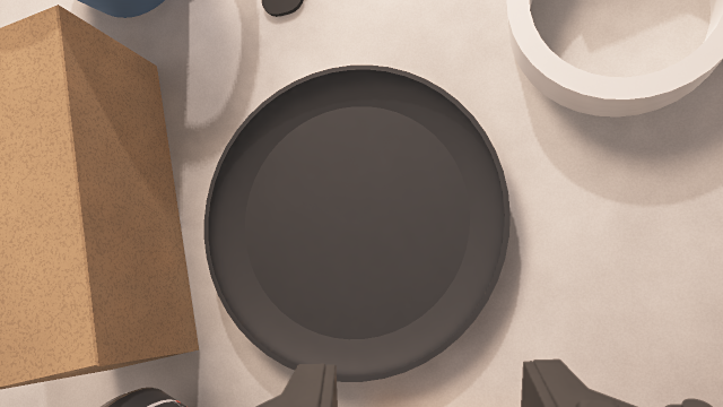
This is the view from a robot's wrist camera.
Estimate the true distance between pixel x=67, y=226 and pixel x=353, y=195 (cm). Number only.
12.4
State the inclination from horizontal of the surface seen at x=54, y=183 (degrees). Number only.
0
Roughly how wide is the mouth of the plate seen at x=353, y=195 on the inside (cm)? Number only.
14.3
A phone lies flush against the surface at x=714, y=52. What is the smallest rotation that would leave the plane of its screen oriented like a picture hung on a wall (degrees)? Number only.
90
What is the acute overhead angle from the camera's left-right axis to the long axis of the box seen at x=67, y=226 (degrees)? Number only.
78
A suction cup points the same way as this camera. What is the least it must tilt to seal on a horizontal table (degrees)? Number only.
18
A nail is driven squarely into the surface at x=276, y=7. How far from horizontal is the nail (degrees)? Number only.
89
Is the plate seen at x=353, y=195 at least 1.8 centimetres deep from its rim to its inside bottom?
No
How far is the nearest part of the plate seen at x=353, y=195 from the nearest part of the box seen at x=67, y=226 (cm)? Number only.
1.8
